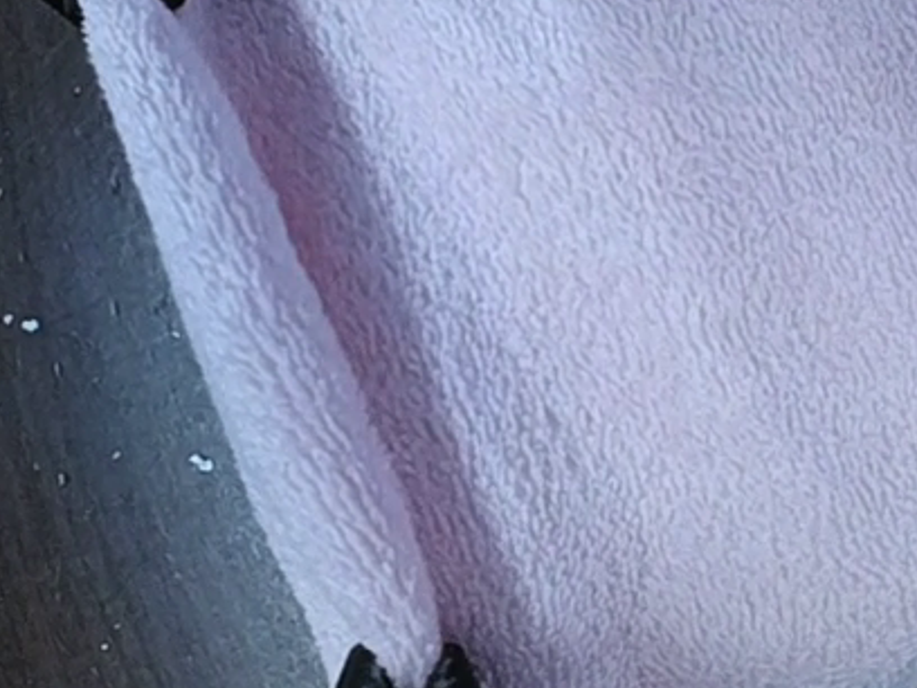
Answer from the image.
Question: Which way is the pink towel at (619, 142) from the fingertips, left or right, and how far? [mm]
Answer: right 30

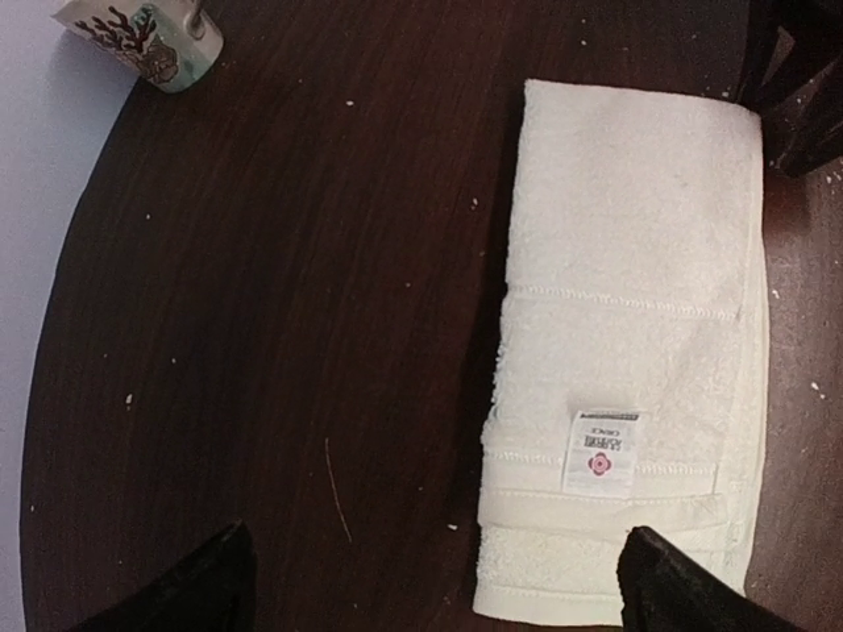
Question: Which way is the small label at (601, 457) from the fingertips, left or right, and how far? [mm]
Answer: right 67

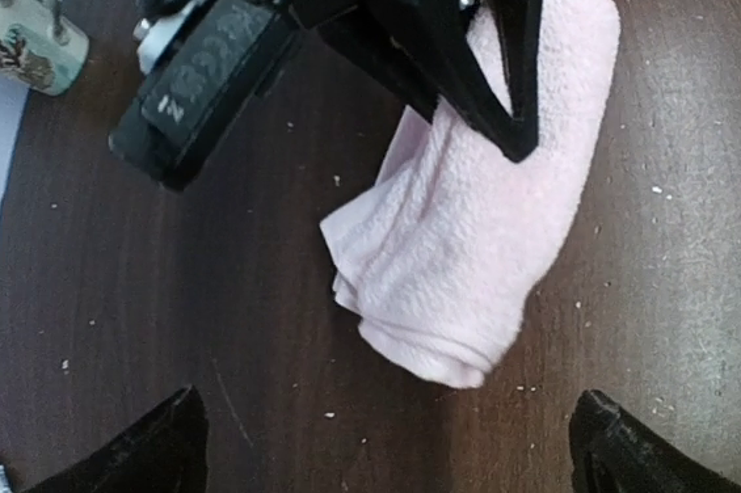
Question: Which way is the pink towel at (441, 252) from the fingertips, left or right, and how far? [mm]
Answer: right 16

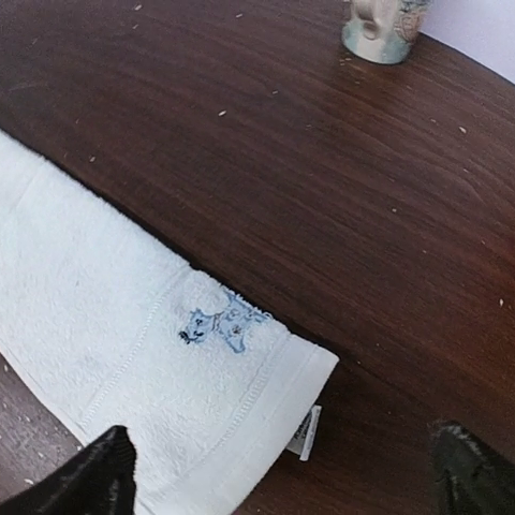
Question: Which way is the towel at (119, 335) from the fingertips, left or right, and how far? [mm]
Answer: left 97

